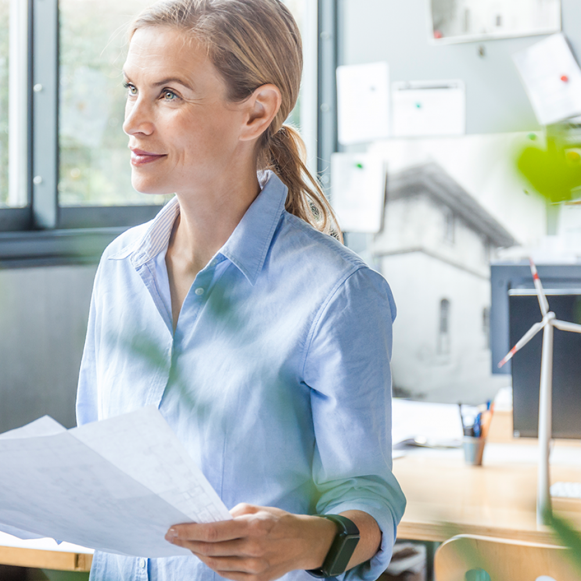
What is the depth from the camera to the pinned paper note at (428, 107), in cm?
340.4
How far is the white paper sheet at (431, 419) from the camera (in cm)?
251.6
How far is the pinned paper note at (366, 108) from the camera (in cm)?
352.7
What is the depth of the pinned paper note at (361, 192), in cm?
355.5
